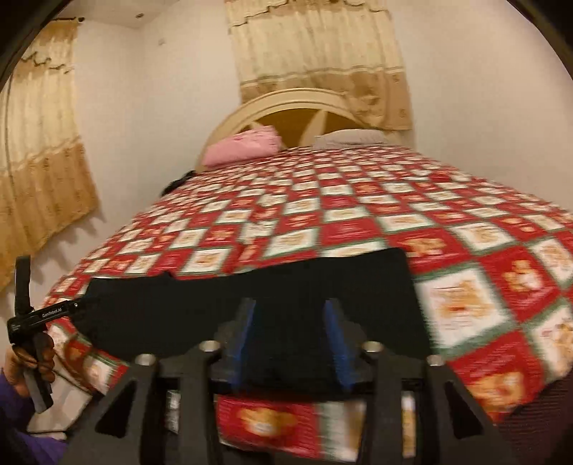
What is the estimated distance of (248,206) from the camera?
0.60 metres

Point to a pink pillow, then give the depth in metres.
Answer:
(244, 144), 1.450 metres

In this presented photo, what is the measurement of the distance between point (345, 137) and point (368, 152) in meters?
0.36

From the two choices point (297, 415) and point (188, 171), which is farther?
point (188, 171)

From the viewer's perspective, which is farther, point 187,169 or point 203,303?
point 187,169

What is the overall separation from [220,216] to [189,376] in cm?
54.5

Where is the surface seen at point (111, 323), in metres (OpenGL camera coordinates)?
(-0.274, -0.120, -0.245)

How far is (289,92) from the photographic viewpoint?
151.4 centimetres

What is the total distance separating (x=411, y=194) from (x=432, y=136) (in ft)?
5.31

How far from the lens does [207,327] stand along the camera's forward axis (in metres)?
0.21

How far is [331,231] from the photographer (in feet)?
1.15

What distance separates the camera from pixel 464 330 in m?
0.13

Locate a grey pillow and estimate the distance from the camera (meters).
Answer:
(351, 137), 1.401 meters

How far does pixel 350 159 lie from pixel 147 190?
6.198 feet

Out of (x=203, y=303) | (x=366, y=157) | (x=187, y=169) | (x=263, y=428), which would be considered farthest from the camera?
(x=187, y=169)

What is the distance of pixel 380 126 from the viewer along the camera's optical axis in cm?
151.5

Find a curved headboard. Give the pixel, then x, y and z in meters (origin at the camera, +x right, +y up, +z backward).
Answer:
(286,104), at (-0.018, 1.185, -1.562)

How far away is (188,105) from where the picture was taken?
1643mm

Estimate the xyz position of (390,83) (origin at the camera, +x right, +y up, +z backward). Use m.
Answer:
(0.856, 1.368, -1.328)

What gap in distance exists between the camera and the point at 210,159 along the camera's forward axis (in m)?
1.50
